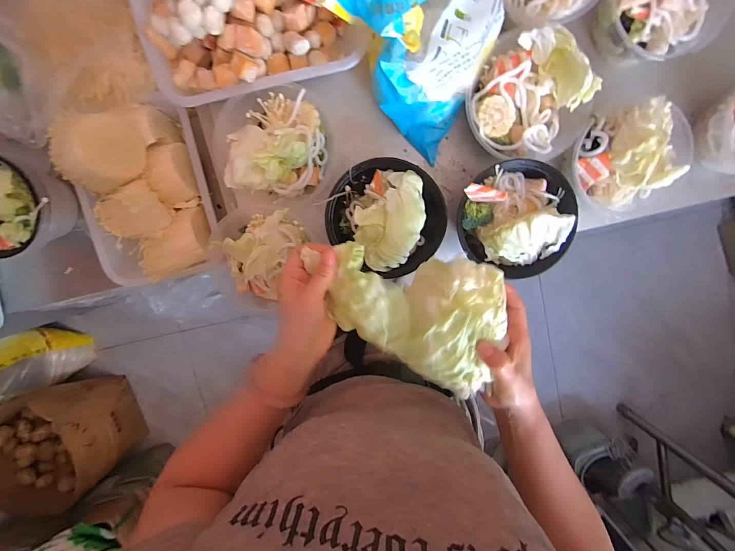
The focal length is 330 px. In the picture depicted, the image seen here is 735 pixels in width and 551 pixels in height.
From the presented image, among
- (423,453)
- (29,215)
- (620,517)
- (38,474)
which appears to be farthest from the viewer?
(38,474)

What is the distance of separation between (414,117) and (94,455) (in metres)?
1.773

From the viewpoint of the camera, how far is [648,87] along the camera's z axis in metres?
0.492

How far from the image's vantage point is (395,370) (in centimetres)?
44.7

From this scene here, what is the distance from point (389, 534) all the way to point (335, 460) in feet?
0.212

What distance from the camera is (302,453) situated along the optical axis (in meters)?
0.275

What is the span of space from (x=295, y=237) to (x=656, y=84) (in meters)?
0.598

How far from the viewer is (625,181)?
46.2cm

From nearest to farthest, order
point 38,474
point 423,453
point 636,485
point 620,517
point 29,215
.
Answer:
point 423,453 < point 29,215 < point 620,517 < point 636,485 < point 38,474

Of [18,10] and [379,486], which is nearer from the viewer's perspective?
[379,486]

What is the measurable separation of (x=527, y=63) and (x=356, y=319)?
1.323 feet

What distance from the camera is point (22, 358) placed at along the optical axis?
4.308ft

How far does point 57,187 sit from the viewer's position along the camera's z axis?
55.0 cm

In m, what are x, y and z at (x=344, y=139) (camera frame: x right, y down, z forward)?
(-0.036, -0.213, 0.518)

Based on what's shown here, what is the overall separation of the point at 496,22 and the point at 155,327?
5.487ft

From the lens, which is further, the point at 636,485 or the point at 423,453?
the point at 636,485

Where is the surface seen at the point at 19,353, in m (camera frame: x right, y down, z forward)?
(-1.370, 0.308, 1.297)

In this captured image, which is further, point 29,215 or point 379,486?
point 29,215

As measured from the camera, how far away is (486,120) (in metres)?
0.453

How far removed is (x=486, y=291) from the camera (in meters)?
0.356

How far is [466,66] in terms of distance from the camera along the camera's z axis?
42.0 centimetres

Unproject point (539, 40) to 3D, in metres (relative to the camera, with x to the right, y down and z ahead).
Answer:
(0.216, -0.296, 0.415)

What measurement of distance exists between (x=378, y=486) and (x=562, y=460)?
0.251 m
